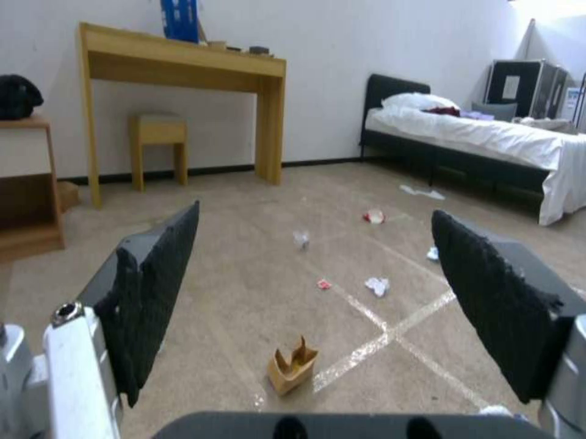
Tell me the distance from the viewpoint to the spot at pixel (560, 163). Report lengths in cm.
about 219.3 cm

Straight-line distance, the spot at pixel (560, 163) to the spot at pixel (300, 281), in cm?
about 219.9 cm

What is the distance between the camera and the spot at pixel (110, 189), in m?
about 2.070 m

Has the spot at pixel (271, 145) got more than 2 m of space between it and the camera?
yes

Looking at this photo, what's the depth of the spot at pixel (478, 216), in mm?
about 2335 mm

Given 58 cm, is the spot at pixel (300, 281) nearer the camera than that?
no

